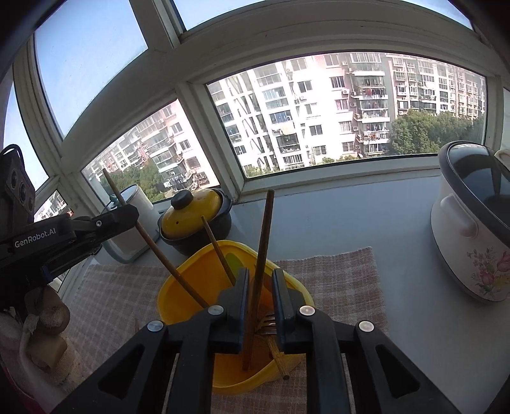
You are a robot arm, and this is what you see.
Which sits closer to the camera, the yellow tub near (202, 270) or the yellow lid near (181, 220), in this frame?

The yellow tub.

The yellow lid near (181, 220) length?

14.3cm.

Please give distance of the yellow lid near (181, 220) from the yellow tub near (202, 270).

18.3cm.

